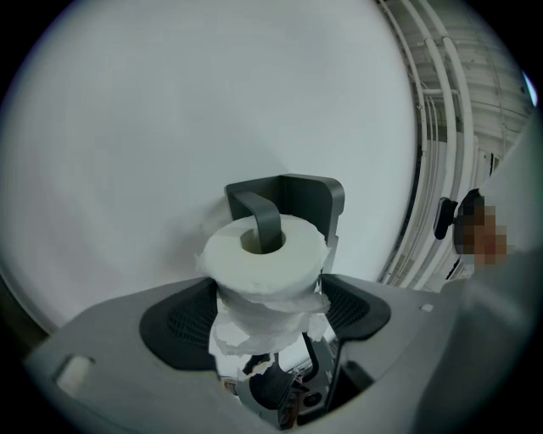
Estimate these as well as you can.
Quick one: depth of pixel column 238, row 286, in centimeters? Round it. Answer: approximately 6 centimeters
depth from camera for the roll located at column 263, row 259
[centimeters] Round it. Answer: approximately 7 centimeters
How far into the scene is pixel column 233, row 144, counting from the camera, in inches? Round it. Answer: approximately 6 inches
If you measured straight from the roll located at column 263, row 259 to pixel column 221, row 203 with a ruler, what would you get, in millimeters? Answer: approximately 121 millimeters
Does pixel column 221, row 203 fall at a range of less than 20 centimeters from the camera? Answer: yes
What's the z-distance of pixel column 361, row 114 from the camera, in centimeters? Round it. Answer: approximately 24 centimeters
